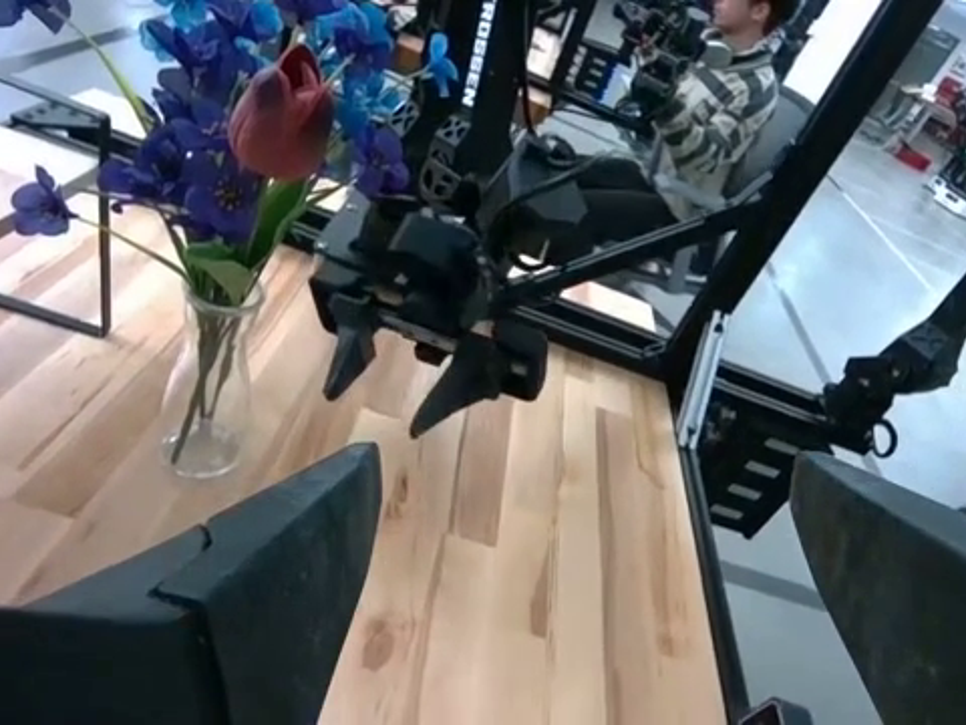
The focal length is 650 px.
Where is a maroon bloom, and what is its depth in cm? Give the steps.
Pixel: (282, 111)
Edges: (258, 174), (315, 60)
Size in the image = √((315 - 258)² + (174 - 60)²) = 127 px
Actual size ≈ 5.5 cm
Distance = focal length × actual size / size in the image = 650 × 5.5 / 127 = 28.1 cm
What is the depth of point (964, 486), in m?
2.626
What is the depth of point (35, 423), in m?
0.429
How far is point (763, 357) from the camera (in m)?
2.723
